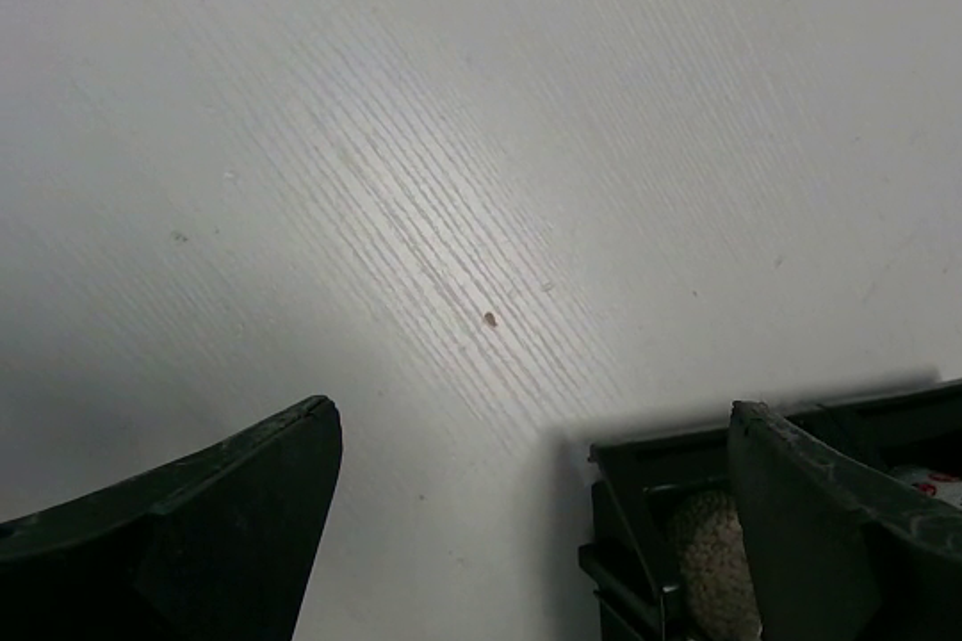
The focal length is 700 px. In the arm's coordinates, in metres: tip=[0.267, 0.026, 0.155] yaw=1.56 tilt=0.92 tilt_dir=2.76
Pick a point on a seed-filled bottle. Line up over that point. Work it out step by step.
Seed-filled bottle: at (713, 556)
Going straight down, the gripper lands at: (389, 360)
Error right in the picture ~ 0.122 m
Error up in the picture ~ -0.082 m
Picture right, in the arm's axes = (cos(yaw), sin(yaw)) = (cos(1.56), sin(1.56)) = (0.011, 1.000)
Picture up, in the arm's axes = (-sin(yaw), cos(yaw)) = (-1.000, 0.011)
Move = error right * picture right + error up * picture up = 0.122 * (0.011, 1.000) + (-0.082) * (-1.000, 0.011) = (0.083, 0.121) m
Goal = tip + move = (0.267, 0.026) + (0.083, 0.121) = (0.350, 0.147) m
Length of the move = sqrt(0.083**2 + 0.121**2) = 0.147 m
Lined up to begin with (within 0.02 m)? 0.147 >= 0.02, so no
